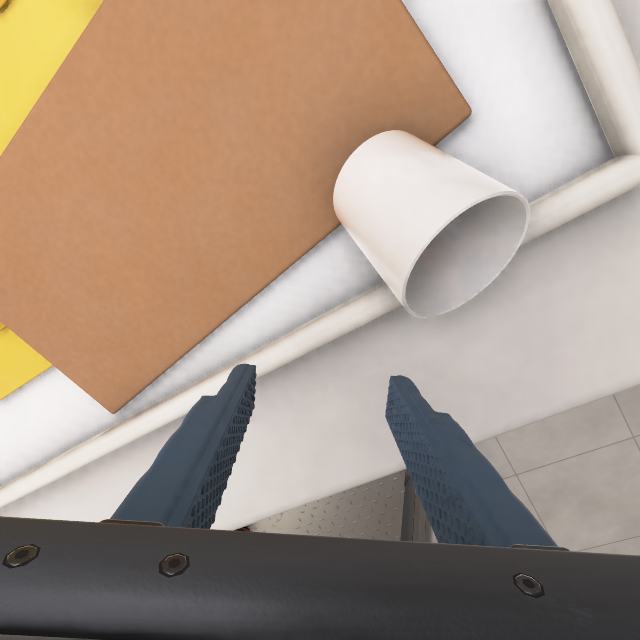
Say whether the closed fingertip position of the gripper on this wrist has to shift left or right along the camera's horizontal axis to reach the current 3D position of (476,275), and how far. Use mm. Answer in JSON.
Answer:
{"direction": "right", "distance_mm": 85}

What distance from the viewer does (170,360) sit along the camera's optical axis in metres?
0.311

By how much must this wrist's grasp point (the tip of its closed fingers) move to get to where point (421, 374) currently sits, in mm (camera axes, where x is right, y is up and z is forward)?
(76, -3, 88)

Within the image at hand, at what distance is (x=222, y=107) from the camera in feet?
0.756

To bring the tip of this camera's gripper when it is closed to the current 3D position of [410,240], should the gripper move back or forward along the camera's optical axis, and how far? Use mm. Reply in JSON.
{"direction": "back", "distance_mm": 40}

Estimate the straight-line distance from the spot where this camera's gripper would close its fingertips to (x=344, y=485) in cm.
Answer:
17.2

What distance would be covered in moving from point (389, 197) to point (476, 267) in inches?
2.78

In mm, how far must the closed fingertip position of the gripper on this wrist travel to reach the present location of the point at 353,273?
97

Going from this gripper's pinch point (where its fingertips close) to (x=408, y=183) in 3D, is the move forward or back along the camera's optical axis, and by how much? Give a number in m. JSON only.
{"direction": "back", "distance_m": 0.031}

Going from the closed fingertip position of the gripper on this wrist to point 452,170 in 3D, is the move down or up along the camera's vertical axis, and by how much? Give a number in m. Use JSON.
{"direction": "up", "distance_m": 0.104}

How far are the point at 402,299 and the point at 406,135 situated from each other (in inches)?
3.49

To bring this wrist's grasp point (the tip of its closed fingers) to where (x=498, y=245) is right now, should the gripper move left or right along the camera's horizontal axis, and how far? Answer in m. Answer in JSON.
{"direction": "right", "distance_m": 0.093}

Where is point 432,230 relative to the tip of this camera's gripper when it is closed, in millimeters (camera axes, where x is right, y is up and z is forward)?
(45, 74, -47)

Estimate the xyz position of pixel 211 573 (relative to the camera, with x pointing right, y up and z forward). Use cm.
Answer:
(-1.7, -4.0, 6.2)

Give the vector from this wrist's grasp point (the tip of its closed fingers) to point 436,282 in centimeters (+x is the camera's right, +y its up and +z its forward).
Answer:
(6.5, 5.9, 1.6)

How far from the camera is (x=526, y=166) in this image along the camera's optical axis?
229mm

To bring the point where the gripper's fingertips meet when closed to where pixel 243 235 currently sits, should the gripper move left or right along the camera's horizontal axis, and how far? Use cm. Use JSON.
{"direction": "left", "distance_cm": 5.3}

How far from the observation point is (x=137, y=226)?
0.267 meters

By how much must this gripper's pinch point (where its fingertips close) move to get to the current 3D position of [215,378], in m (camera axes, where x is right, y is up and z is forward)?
(-0.079, -0.006, 0.083)
